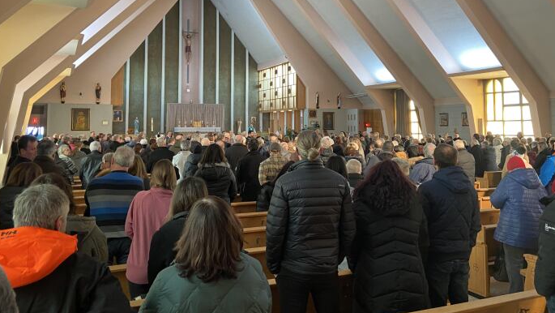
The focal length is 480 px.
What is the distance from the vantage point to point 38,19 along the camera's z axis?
25.1ft

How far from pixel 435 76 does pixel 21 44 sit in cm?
1428

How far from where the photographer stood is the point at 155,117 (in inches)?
1018

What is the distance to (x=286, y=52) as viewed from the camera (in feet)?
72.5

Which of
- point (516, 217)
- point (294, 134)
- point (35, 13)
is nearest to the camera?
point (516, 217)

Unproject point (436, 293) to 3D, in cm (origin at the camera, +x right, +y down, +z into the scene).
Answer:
(111, 95, 335)

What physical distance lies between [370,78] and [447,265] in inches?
716

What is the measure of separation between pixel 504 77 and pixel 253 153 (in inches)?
516

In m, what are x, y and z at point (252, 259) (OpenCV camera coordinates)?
(-0.11, 0.44, 2.04)

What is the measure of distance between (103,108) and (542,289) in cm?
2175

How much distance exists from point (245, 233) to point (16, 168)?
2.27 m

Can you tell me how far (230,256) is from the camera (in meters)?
1.89

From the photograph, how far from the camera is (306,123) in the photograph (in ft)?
76.5

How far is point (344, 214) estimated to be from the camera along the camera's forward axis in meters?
3.02

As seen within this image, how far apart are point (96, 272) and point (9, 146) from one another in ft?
44.5

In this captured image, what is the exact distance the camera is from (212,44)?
26.8 meters

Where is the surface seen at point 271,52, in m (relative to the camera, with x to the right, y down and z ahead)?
(-0.29, -5.40, 25.07)

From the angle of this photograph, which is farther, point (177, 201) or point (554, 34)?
point (554, 34)

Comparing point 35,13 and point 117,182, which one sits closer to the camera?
point 117,182

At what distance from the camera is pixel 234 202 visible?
23.7ft

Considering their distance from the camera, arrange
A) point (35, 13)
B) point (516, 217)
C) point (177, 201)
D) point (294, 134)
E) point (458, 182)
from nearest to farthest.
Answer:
point (177, 201) < point (458, 182) < point (516, 217) < point (35, 13) < point (294, 134)

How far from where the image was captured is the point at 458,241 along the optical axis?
10.9 feet
